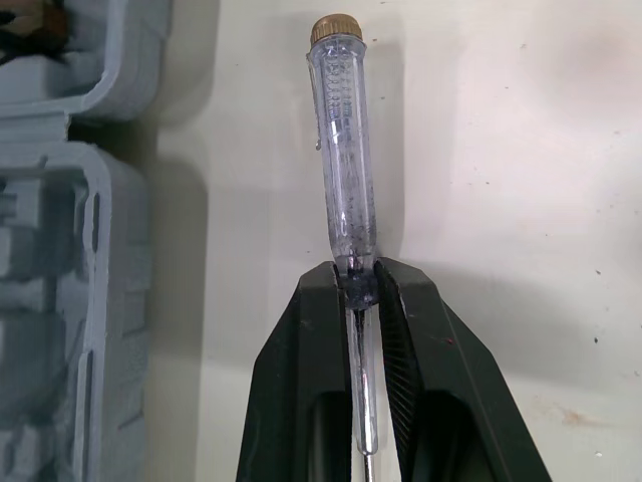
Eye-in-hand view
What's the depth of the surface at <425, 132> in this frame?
roughly 101mm
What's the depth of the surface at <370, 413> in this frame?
roughly 101mm
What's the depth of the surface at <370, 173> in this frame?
roughly 98mm
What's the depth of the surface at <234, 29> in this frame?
roughly 110mm
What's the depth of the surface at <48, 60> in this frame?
roughly 110mm
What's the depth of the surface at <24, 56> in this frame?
roughly 110mm
